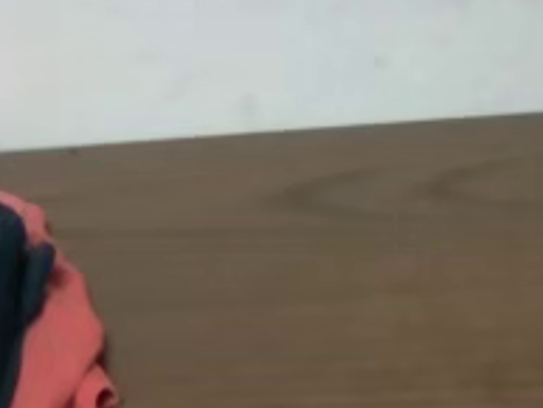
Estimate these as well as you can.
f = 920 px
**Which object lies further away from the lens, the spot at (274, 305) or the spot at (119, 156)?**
the spot at (119, 156)

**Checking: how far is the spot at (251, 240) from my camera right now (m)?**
0.499 m

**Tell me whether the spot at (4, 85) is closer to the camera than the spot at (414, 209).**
nope

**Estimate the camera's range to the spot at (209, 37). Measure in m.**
0.602 m

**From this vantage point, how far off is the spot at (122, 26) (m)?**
0.602 m

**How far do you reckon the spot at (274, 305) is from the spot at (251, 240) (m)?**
0.065 m

